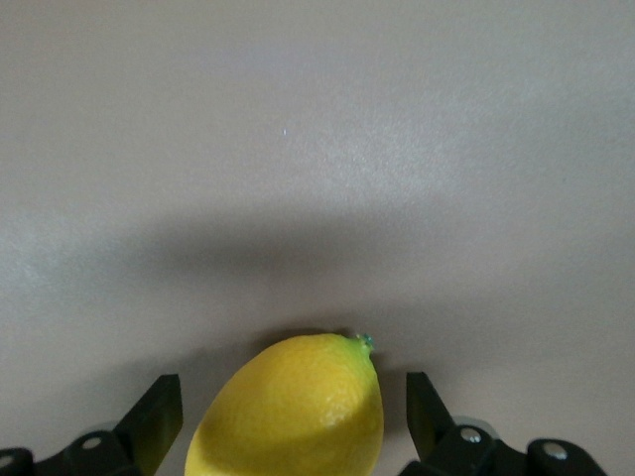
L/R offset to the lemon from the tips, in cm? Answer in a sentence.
Measured sideways from the fingers, the position of the lemon is 0.3 cm right.
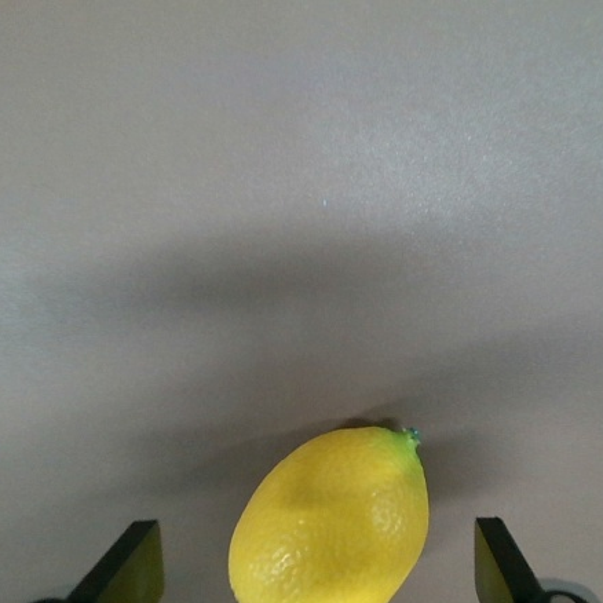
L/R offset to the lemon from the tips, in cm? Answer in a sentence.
Measured sideways from the fingers, the position of the lemon is 0.3 cm right.
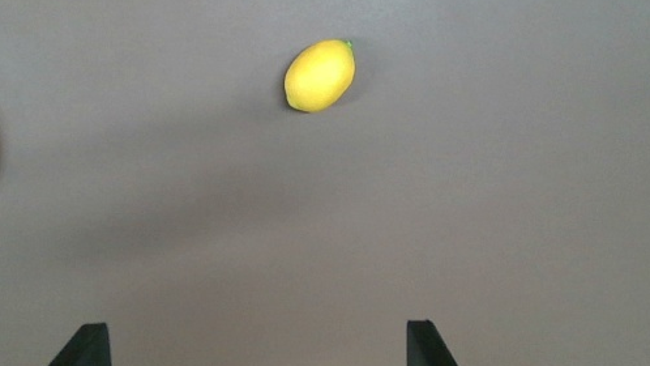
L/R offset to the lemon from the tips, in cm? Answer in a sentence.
Measured sideways from the fingers, the position of the lemon is 4.3 cm right.
